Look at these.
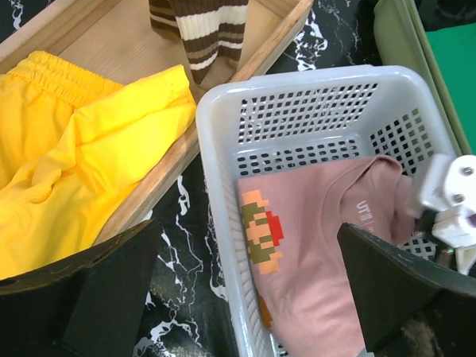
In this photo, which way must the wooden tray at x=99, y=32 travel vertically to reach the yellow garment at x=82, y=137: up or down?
Down.
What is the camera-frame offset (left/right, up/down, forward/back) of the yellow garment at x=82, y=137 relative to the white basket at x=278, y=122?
19.6 cm left, 2.6 cm down, 5.5 cm back.
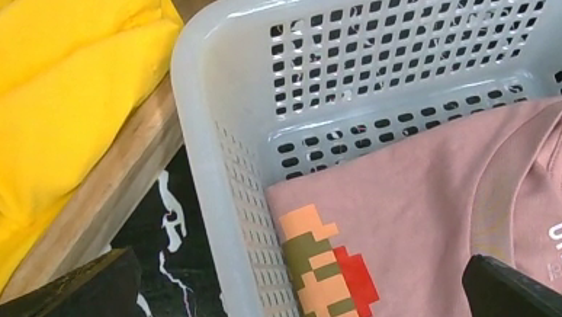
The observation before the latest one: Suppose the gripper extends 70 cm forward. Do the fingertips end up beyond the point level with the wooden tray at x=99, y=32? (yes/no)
Yes.
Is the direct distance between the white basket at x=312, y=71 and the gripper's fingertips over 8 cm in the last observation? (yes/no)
Yes.
